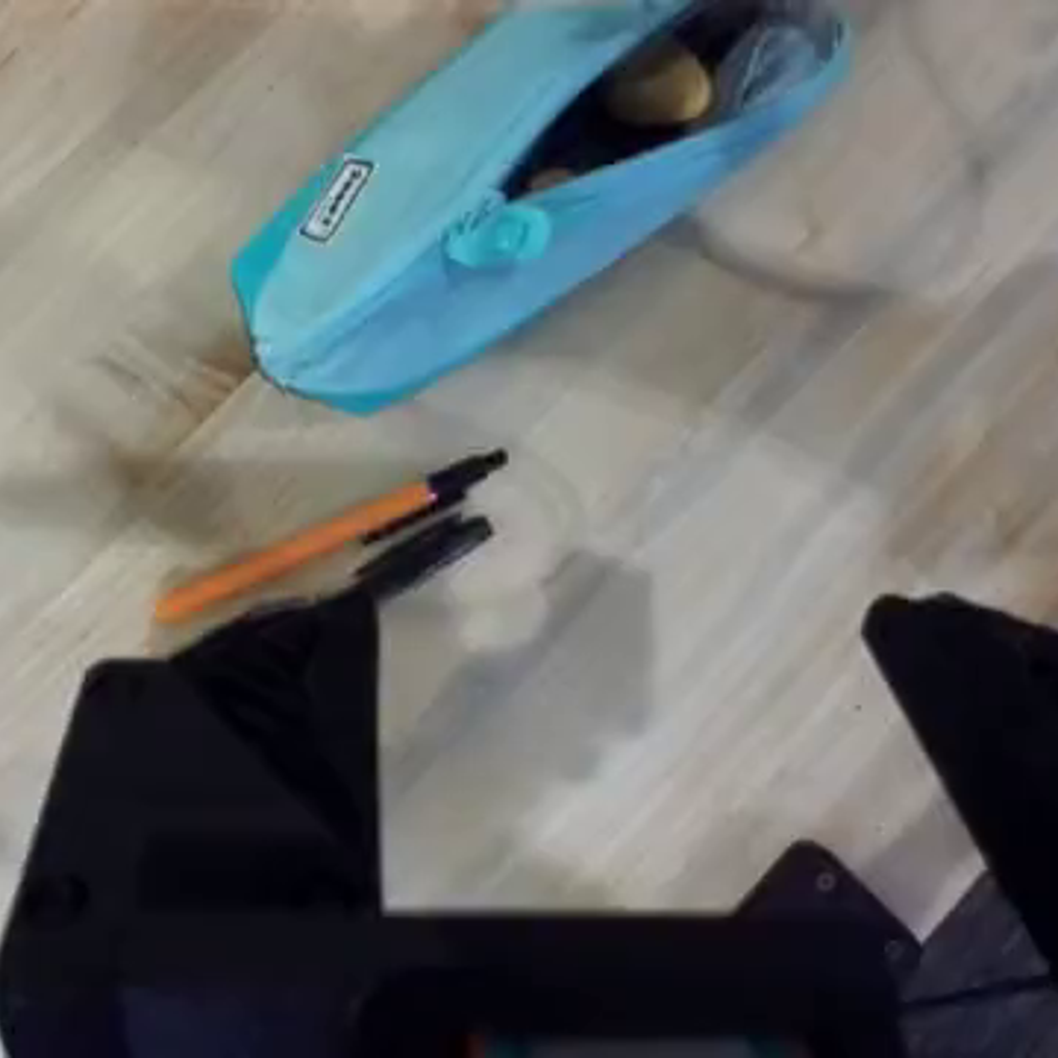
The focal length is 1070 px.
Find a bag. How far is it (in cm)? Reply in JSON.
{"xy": [421, 251], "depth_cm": 32.3}
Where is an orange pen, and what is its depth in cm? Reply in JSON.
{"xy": [304, 551], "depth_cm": 40.4}
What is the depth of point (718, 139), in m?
0.339
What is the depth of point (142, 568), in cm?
40.2
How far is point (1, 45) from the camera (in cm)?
39.9
